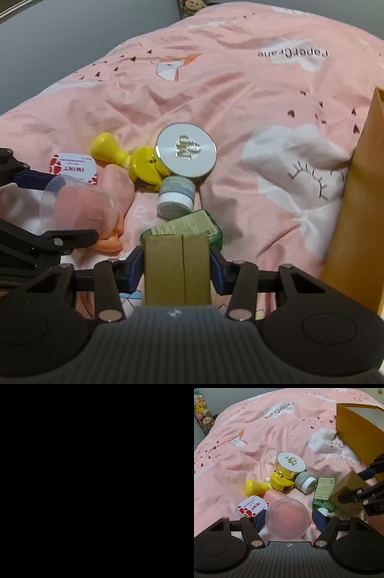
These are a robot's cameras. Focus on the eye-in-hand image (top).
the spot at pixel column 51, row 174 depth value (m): 0.183
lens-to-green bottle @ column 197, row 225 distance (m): 0.215
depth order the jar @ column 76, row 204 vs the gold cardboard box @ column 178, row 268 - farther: jar
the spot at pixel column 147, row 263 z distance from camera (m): 0.120
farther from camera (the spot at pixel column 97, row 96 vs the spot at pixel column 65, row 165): spot at pixel column 97, row 96
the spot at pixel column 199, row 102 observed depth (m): 0.293
